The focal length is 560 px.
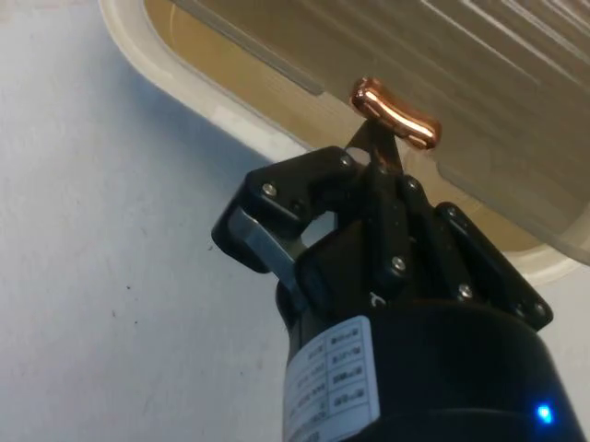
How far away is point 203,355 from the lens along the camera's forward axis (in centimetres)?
47.3

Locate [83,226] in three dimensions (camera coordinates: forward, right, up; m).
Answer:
(0.450, -0.170, 0.003)

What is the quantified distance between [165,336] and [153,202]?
11.2 cm

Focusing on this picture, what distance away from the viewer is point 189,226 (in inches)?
18.02

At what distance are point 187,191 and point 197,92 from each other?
0.151 meters

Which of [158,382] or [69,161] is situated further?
[158,382]

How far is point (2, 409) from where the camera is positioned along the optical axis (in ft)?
1.518

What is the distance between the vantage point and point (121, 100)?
17.31 inches

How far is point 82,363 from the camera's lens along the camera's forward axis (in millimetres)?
464

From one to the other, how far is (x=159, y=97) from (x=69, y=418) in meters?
0.274

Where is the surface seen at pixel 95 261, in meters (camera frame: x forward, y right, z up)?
(0.454, -0.162, -0.024)

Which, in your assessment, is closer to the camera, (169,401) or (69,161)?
(69,161)

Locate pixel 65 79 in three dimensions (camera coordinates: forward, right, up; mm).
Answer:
(434, -177, 116)

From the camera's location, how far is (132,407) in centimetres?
47.3

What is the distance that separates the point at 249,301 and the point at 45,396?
0.601ft

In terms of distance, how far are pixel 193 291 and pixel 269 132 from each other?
193 millimetres

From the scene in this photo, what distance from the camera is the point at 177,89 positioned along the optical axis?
1.024ft

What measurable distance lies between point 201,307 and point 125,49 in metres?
0.229

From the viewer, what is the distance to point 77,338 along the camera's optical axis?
1.512ft

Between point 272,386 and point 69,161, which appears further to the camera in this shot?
point 272,386

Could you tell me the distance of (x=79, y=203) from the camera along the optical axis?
0.447 m
